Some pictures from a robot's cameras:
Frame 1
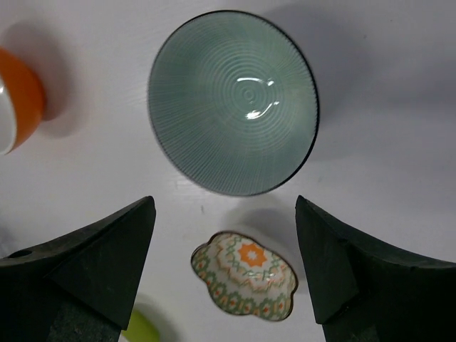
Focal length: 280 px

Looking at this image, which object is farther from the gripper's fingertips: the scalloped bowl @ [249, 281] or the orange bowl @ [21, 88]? the orange bowl
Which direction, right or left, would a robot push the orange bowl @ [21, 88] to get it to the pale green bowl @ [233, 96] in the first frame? right
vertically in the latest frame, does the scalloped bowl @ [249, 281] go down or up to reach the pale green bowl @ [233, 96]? up
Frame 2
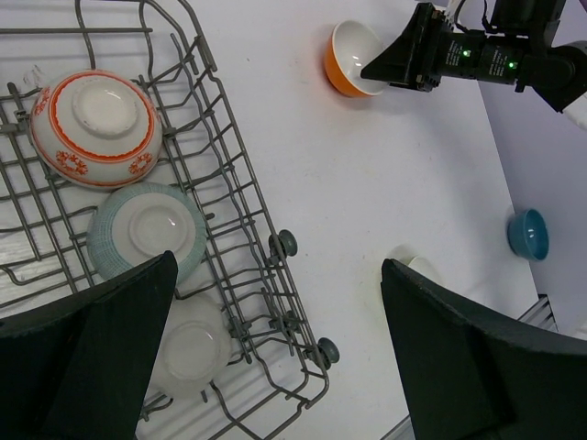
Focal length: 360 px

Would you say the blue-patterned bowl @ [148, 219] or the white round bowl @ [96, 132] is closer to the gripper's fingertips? the blue-patterned bowl
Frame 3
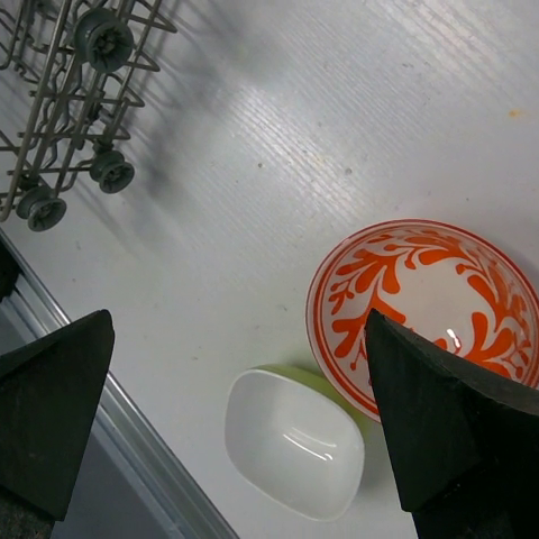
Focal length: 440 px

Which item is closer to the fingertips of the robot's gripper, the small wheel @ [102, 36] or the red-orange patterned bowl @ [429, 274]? the red-orange patterned bowl
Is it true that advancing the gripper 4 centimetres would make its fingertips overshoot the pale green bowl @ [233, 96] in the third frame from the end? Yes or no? no
